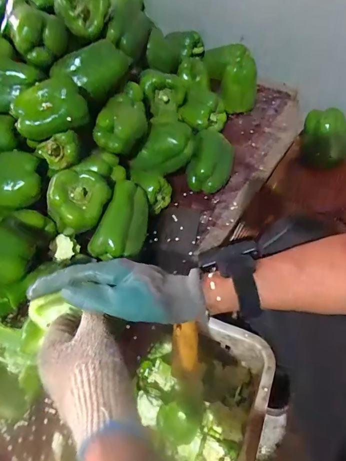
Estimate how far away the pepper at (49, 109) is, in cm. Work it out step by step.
Endpoints: (15, 126), (86, 100)
Actual span ≈ 10.3 cm
Apparent span = √((86 − 15)² + (126 − 100)²) = 76 px
Focal length ≈ 340 px
Depth = focal length × actual span / apparent span = 340 × 10.3 / 76 = 46.1 cm
